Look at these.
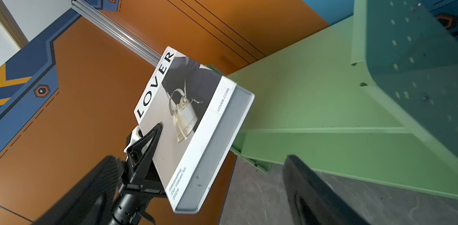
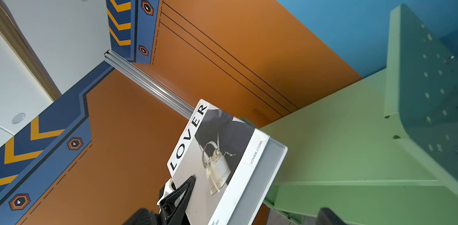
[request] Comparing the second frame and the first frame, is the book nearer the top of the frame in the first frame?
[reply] yes
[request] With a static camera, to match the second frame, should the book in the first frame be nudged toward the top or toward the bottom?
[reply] toward the bottom
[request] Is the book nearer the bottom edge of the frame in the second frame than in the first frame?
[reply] yes
